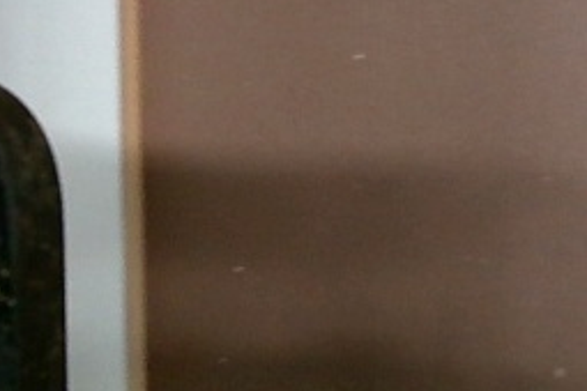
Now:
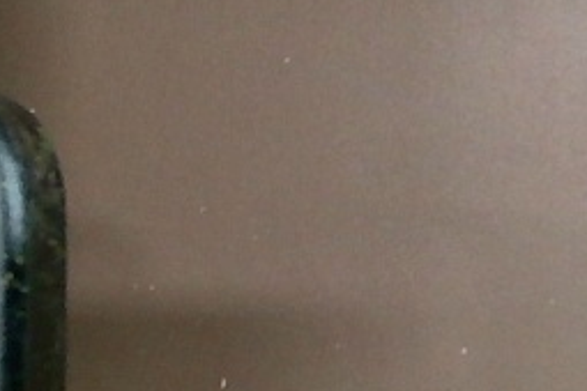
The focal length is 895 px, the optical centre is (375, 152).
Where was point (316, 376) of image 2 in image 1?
out of view
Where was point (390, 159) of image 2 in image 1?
out of view
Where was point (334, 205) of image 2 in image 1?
out of view
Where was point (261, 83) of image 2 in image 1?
out of view
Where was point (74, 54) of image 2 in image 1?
out of view
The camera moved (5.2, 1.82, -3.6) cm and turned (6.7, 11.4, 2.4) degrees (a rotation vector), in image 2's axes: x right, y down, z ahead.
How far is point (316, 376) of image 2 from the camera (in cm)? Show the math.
Match in image 1: out of view, so can't triangulate
Depth by eye ≈ 28.6 cm
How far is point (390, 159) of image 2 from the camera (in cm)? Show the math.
Match in image 1: out of view, so can't triangulate
Depth by eye ≈ 28.6 cm
